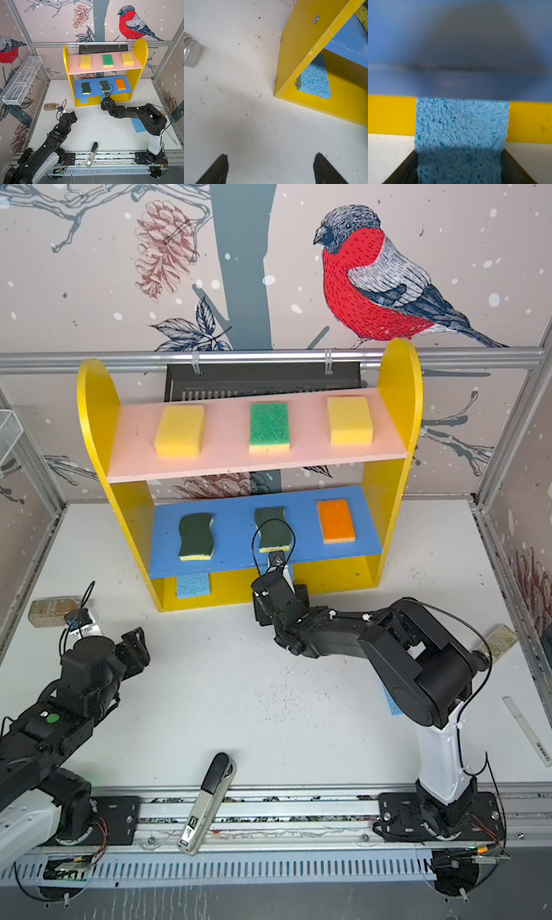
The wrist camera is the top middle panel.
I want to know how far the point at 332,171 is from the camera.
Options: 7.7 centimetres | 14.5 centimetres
7.7 centimetres

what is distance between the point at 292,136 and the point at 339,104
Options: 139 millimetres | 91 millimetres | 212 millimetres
139 millimetres

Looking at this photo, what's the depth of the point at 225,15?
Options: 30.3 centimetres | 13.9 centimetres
30.3 centimetres

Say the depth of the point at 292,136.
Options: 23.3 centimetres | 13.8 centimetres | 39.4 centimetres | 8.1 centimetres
23.3 centimetres

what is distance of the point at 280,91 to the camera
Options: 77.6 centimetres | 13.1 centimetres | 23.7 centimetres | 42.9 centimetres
23.7 centimetres

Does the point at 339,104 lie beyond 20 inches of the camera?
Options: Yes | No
No

